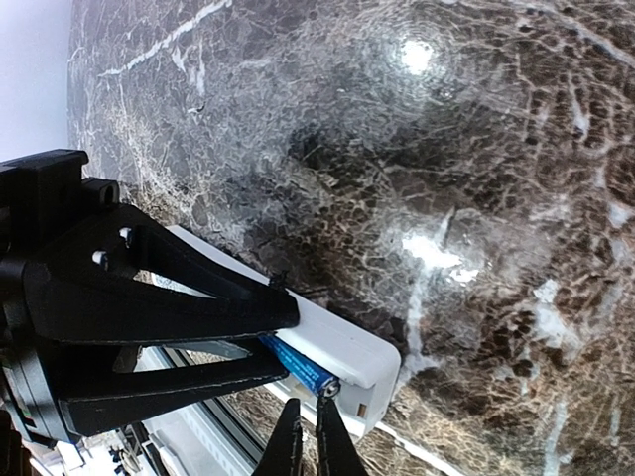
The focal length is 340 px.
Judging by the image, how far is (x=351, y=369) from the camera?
0.296ft

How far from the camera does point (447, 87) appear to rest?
2.80 inches

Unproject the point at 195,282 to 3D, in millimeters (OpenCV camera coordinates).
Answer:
(-40, 15, 116)

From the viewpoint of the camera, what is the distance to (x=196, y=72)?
0.467 feet

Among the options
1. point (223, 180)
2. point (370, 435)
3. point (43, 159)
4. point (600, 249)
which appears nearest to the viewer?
point (600, 249)

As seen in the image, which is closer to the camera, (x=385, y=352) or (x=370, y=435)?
(x=385, y=352)

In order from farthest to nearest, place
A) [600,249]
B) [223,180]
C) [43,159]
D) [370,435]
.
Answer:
[223,180], [370,435], [43,159], [600,249]

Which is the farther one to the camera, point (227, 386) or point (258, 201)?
point (258, 201)

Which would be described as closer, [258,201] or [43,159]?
[43,159]

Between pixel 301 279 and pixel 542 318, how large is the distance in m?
0.08

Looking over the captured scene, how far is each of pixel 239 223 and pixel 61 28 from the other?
0.56 metres

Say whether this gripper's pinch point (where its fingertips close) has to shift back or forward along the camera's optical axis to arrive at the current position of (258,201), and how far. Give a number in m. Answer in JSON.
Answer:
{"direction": "forward", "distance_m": 0.038}

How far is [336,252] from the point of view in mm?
109

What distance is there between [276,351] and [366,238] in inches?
1.96

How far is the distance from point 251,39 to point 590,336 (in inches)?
5.60

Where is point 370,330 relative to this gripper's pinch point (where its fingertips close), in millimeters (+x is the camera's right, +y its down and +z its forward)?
(20, -22, 14)

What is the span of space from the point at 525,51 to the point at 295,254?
0.10 m

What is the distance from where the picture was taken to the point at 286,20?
3.88 inches

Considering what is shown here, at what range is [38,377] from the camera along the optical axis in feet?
0.23

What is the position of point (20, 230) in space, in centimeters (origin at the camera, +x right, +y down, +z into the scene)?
(-8.7, -0.3, 7.7)

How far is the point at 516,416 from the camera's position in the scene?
0.247ft

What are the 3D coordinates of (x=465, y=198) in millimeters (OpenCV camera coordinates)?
(38, -10, 76)

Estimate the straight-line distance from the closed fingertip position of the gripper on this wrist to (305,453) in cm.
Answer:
9.1

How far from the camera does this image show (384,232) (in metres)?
0.10

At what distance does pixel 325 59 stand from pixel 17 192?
0.10m

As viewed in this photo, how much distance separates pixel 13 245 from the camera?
0.07 metres

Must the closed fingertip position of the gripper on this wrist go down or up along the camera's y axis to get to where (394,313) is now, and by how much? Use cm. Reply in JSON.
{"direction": "up", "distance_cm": 2.9}
